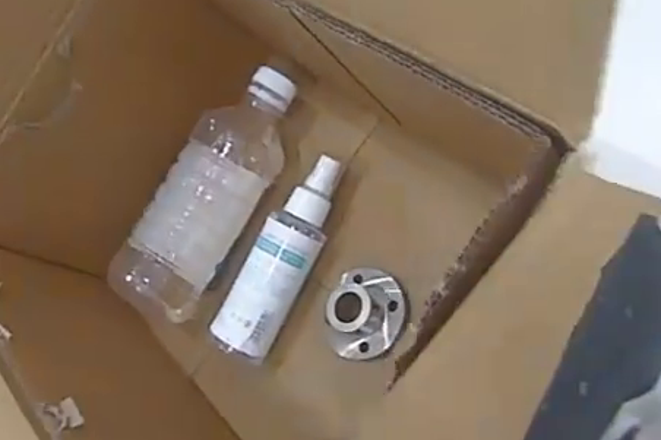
1. Figure out the length of the bottle seen at (x=227, y=164).
[1] 4.3 inches [2] 1.5 inches [3] 2.6 inches [4] 7.2 inches
4
2. How wide is the bottle seen at (x=227, y=164), for grasping purposes?
[1] 2.5 inches [2] 4.6 inches
1
3. Tell me the distance from the viewpoint to the bottle seen at (x=227, y=164).
[1] 34.3 inches [2] 18.4 inches
2
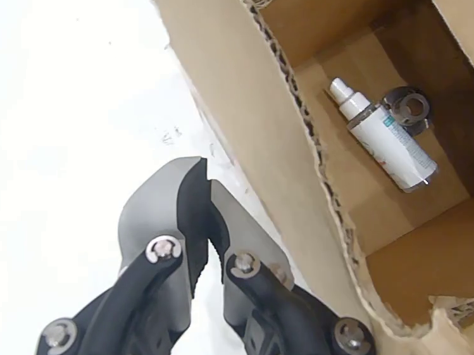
4. Figure out the length of the small bottle seen at (x=373, y=125).
[1] 5.5 inches [2] 3.3 inches
1
5. How wide is the small bottle seen at (x=373, y=125), for grasping purposes?
[1] 0.7 inches [2] 1.5 inches [3] 1.1 inches
2
6. Tell me the distance from the viewpoint to the small bottle seen at (x=373, y=125).
[1] 11.7 inches [2] 2.7 inches [3] 1.3 inches [4] 5.6 inches
1
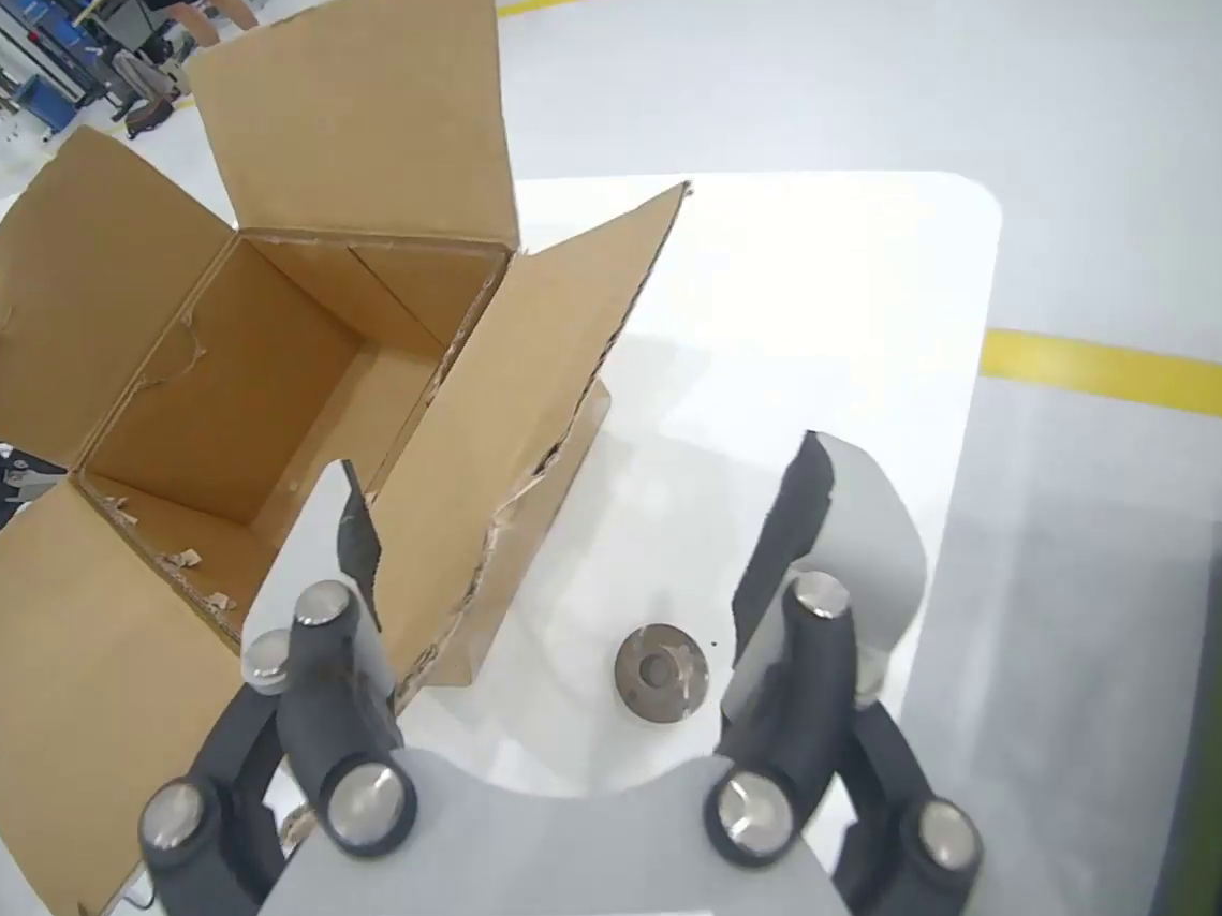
7. How wide is the round metal disc seen at (x=661, y=666), for grasping purposes?
[1] 1.2 inches [2] 0.7 inches [3] 2.2 inches
3
8. Tell me the distance from the viewpoint to the cardboard box seen at (x=298, y=305).
[1] 11.0 inches [2] 29.4 inches [3] 6.7 inches [4] 18.0 inches
4
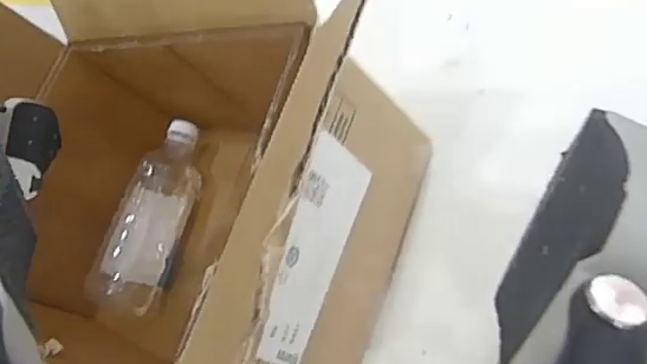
9. Tell me the distance from the viewpoint to the bottle seen at (x=131, y=272).
[1] 29.0 inches [2] 19.7 inches
2
